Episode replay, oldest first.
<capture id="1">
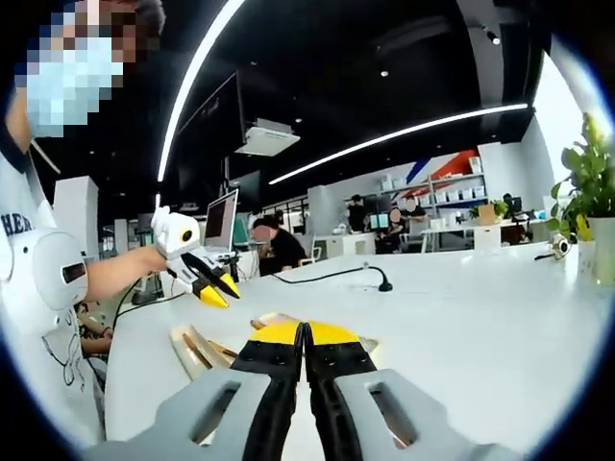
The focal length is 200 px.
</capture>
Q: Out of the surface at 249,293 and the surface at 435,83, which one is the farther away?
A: surface at 435,83
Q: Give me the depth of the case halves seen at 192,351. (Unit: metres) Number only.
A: 0.24
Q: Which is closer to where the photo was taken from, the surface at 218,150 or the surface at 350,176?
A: surface at 218,150
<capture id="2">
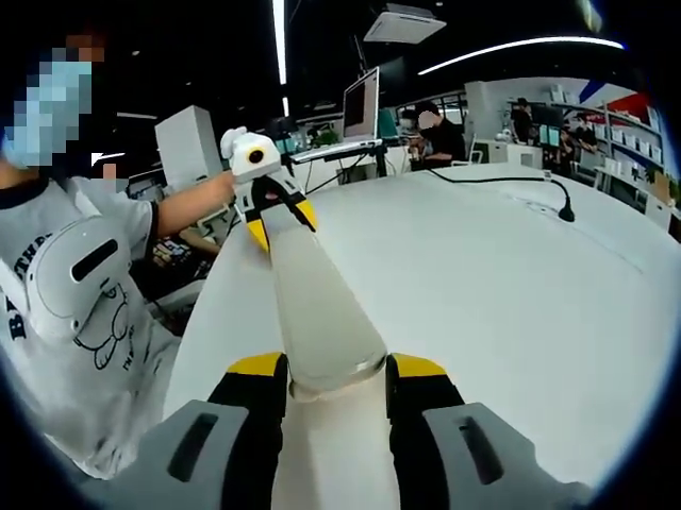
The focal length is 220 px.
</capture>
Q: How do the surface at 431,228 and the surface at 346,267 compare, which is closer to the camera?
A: surface at 346,267
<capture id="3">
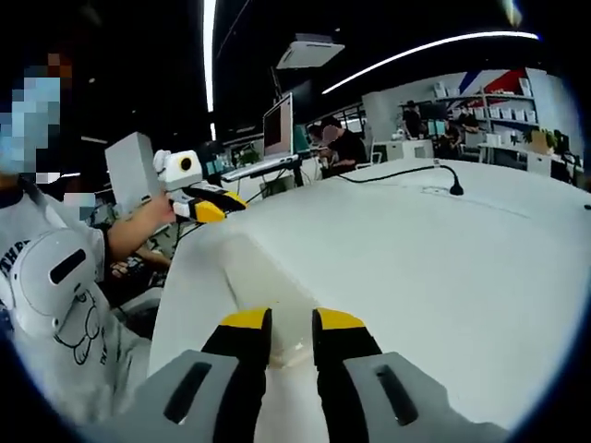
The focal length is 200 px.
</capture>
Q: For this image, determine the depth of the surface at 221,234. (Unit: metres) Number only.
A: 0.43
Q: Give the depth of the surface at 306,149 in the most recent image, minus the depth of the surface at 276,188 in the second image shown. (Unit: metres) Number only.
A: 1.46
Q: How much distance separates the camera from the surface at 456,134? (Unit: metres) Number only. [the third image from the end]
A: 3.64
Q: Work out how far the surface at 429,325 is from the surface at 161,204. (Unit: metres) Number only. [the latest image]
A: 0.42
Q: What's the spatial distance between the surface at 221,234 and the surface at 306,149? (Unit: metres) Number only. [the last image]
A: 1.57
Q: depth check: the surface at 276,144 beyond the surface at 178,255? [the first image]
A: Yes.
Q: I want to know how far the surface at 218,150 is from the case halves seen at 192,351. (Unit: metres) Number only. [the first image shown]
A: 0.71
